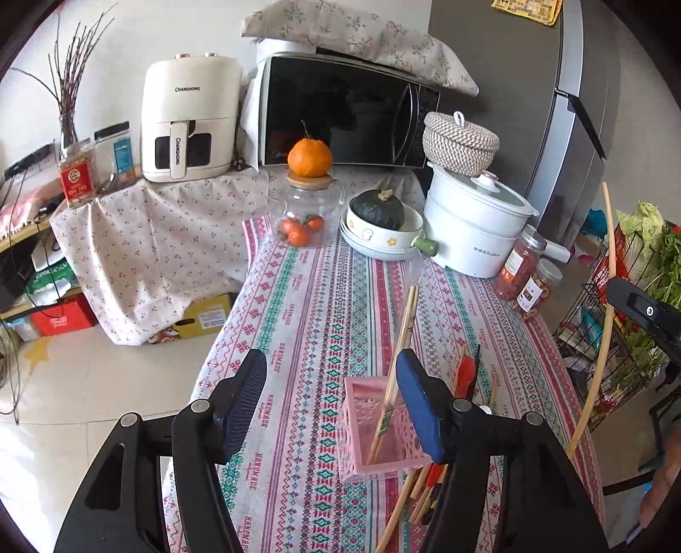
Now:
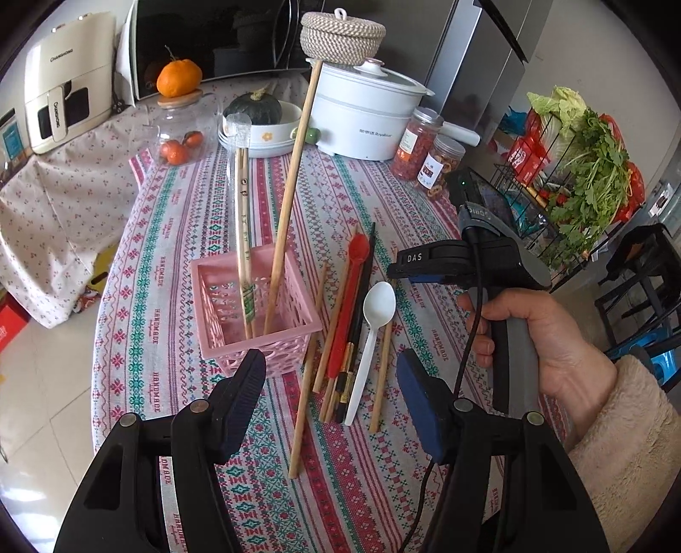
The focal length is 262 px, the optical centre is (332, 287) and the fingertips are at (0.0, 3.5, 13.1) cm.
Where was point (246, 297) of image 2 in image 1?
[385, 417]
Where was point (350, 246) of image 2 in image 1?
[458, 368]
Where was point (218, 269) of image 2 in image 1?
[366, 388]
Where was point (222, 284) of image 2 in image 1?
[363, 399]
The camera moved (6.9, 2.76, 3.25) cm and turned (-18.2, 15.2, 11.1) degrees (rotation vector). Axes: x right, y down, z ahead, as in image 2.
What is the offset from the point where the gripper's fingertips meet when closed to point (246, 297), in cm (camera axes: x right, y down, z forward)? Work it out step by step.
In image 1: (385, 417)
Lens distortion: too large to triangulate
Depth: about 19.4 cm
Right of the camera: about -6.6 cm
Down from the camera: about 0.8 cm
From the fingertips = (right, down, depth) - fingertips = (-6.6, 0.8, 19.4) - (0.0, 3.5, 13.1) = (-6.6, -2.7, 6.3) cm
Between the fingers? no
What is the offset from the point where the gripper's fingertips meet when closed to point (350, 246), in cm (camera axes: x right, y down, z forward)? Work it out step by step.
In image 1: (458, 368)
Lens distortion: too large to triangulate
Depth: about 33.5 cm
Right of the camera = (x - centre x) * depth / focal length = (350 - 332) * 33.5 / 262 = 2.3 cm
Down from the camera = (y - centre y) * depth / focal length = (246 - 287) * 33.5 / 262 = -5.2 cm
From the fingertips = (right, down, depth) - fingertips = (2.3, -5.2, 33.5) - (0.0, 3.5, 13.1) = (2.3, -8.7, 20.4) cm
Between the fingers? no
